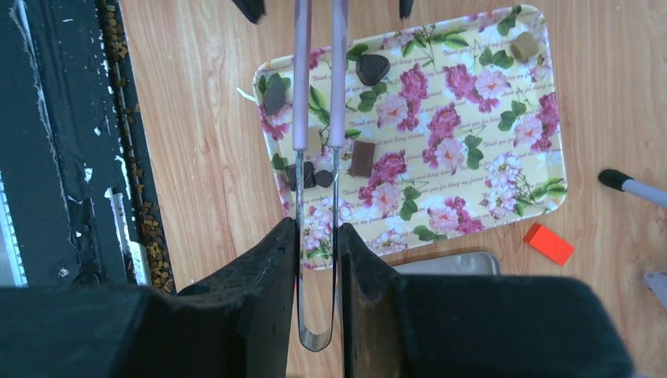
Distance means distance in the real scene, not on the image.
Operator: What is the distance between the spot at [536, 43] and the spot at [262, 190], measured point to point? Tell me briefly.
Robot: approx 12.2 in
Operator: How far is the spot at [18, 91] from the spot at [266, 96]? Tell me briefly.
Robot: Just about 9.3 in.
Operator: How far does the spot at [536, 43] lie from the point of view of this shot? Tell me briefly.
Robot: Roughly 12.9 in.
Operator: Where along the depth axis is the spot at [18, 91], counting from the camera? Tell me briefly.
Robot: About 12.6 in from the camera.
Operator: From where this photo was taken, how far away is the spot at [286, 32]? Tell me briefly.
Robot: Depth: 13.1 in.
